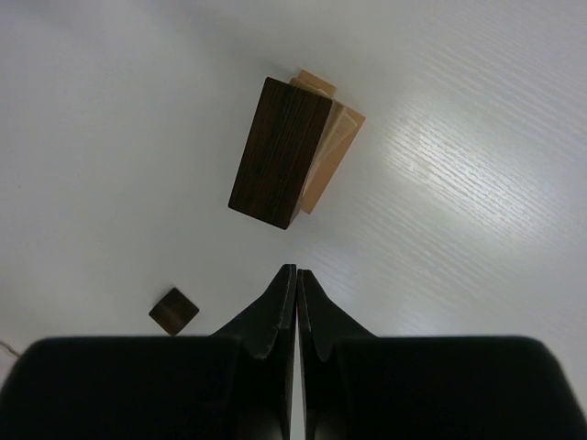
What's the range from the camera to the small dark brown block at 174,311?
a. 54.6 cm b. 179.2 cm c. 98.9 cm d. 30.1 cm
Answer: d.
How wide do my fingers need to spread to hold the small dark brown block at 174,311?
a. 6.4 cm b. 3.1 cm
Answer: b.
